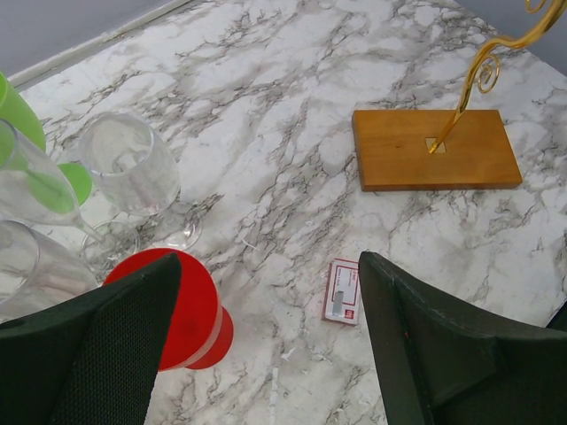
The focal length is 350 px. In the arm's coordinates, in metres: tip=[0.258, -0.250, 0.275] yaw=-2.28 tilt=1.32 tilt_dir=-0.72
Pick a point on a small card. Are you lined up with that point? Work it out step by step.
Small card: pixel (341, 305)
Going straight down, the gripper lands at: (271, 334)
Offset right in the image ≈ 0.077 m
Offset up in the image ≈ 0.030 m
Image right, in the arm's axes = (cos(yaw), sin(yaw)) = (cos(-2.28), sin(-2.28)) = (-0.651, -0.759)
Image up, in the arm's axes = (-sin(yaw), cos(yaw)) = (0.759, -0.651)
Move = offset right × image right + offset up × image up = 0.077 × (-0.651, -0.759) + 0.030 × (0.759, -0.651) = (-0.027, -0.078) m
Goal = tip + move = (0.258, -0.250) + (-0.027, -0.078) = (0.231, -0.328) m
Length of the move = √((-0.027)² + (-0.078)²) = 0.083 m
Lined up (within 0.02 m)? 0.083 ≥ 0.02, so no
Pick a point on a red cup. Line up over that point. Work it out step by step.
Red cup: pixel (201, 329)
Going straight down, the gripper lands at: (271, 334)
Offset right in the image ≈ -0.045 m
Offset up in the image ≈ -0.016 m
Image right, in the arm's axes = (cos(yaw), sin(yaw)) = (cos(-2.28), sin(-2.28)) = (-0.651, -0.759)
Image up, in the arm's axes = (-sin(yaw), cos(yaw)) = (0.759, -0.651)
Move = offset right × image right + offset up × image up = -0.045 × (-0.651, -0.759) + (-0.016) × (0.759, -0.651) = (0.017, 0.045) m
Goal = tip + move = (0.258, -0.250) + (0.017, 0.045) = (0.275, -0.205) m
Length of the move = √(0.017² + 0.045²) = 0.048 m
Lined up before moving (within 0.02 m)? 0.048 ≥ 0.02, so no
